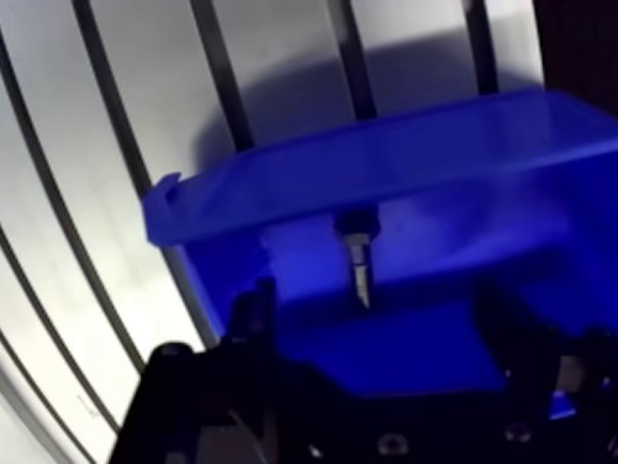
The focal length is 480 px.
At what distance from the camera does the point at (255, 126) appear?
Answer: Depth: 184 mm.
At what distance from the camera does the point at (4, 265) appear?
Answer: Depth: 228 mm.
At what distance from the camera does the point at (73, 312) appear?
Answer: Depth: 238 mm.
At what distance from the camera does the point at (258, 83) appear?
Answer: Depth: 175 mm.
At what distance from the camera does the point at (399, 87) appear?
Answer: Depth: 172 mm.
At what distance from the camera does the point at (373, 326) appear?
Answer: Depth: 209 mm.
